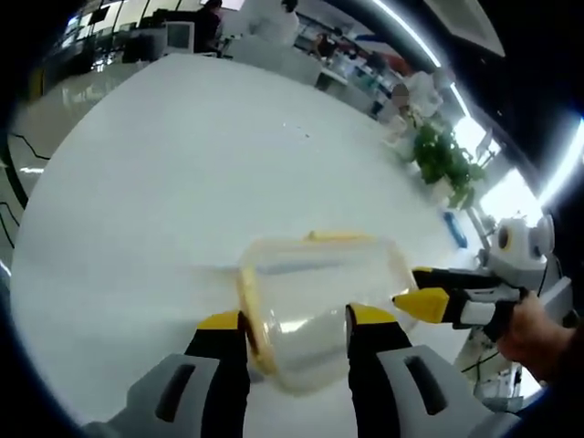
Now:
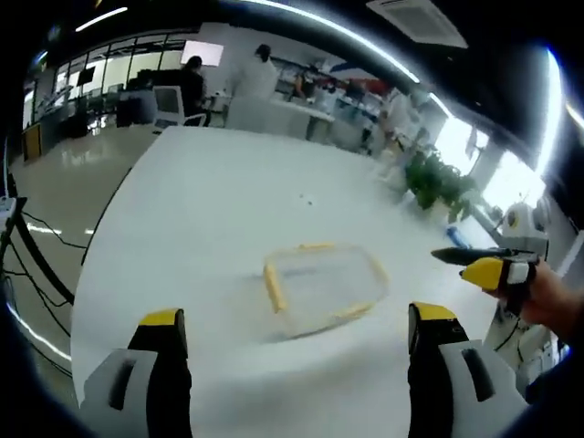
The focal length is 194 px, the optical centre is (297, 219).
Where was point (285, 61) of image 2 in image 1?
[309, 19]
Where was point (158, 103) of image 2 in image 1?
[168, 39]
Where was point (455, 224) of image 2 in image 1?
[454, 210]
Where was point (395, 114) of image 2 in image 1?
[414, 90]
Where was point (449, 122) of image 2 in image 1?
[465, 120]
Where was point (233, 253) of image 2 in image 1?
[203, 166]
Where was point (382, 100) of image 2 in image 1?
[402, 79]
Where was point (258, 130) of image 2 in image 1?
[267, 68]
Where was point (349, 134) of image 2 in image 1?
[362, 100]
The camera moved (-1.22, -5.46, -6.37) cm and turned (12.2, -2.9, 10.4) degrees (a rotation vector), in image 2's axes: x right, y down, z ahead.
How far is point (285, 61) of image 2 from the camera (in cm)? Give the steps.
Match in image 1: (309, 19)
Lens distortion: too large to triangulate
Depth by eye ≈ 357.6 cm
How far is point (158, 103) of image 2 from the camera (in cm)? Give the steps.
Match in image 1: (168, 39)
Lens distortion: too large to triangulate
Depth by eye ≈ 132.8 cm
